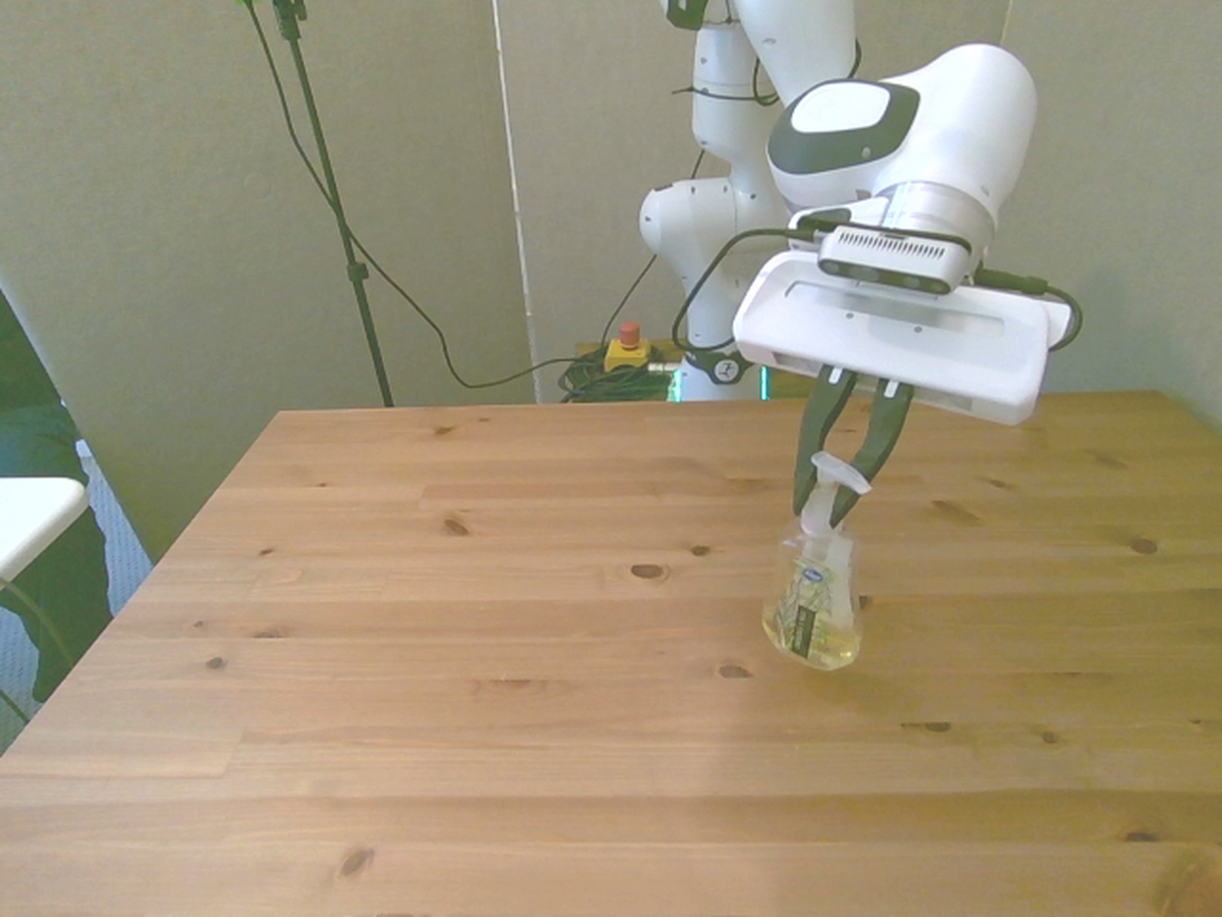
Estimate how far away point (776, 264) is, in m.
0.529
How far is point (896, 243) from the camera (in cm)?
47.9
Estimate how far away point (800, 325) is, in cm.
51.3
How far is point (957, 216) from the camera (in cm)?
47.5
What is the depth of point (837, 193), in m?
0.545
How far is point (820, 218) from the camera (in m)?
0.519
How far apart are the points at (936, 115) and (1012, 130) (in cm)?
4.9
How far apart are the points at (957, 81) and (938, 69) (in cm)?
2.3
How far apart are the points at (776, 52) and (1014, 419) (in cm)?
41.6
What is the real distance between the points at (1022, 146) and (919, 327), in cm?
14.7
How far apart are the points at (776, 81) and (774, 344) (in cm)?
32.9
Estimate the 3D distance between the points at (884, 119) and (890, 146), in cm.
1.9
